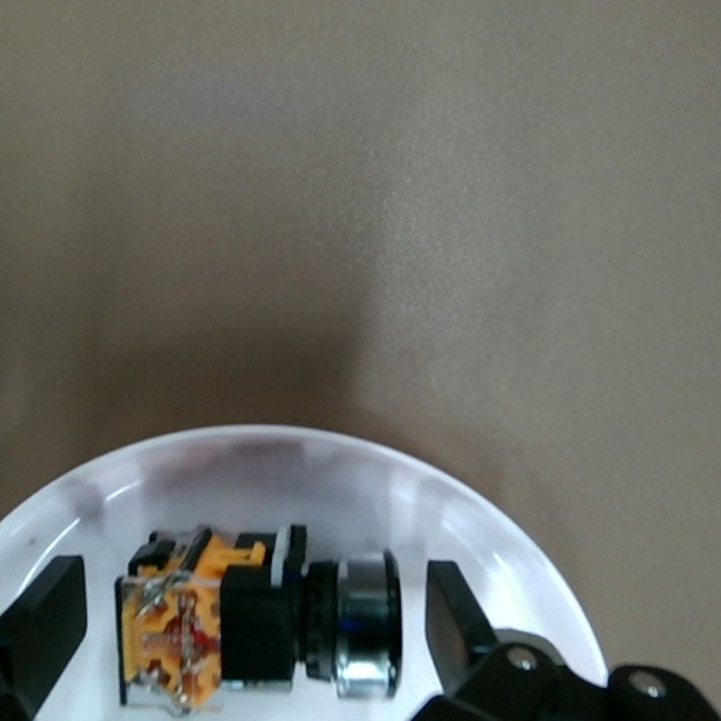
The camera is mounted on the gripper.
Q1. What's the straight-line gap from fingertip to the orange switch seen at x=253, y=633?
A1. about 1.2 inches

